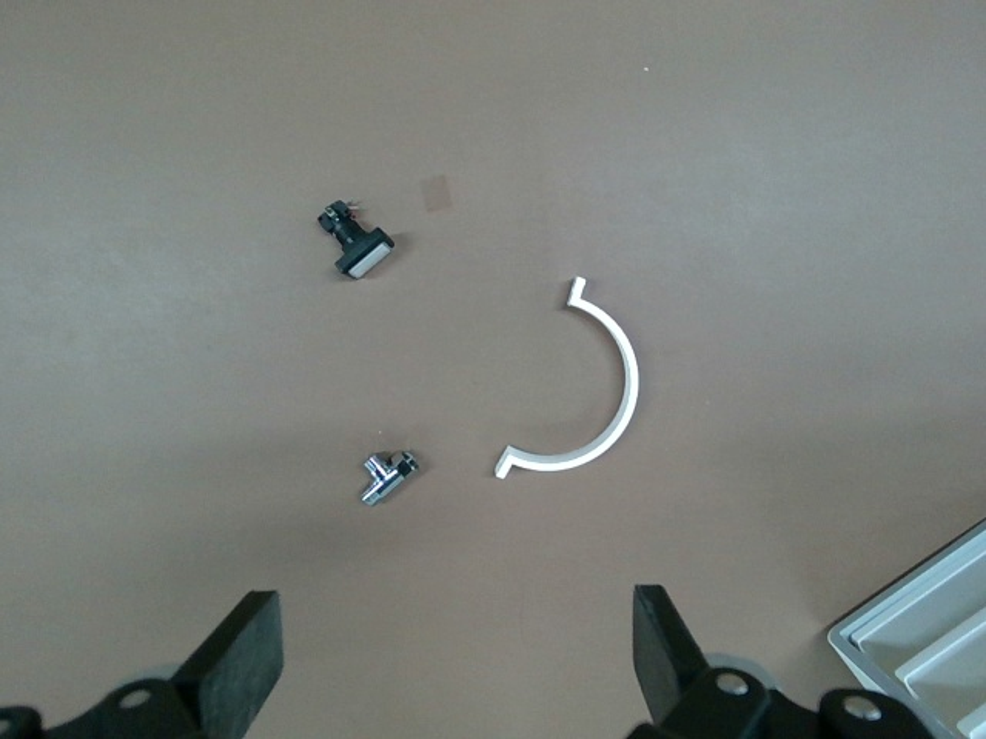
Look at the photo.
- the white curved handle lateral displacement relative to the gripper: Right by 26 millimeters.
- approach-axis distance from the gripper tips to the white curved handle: 378 millimeters.
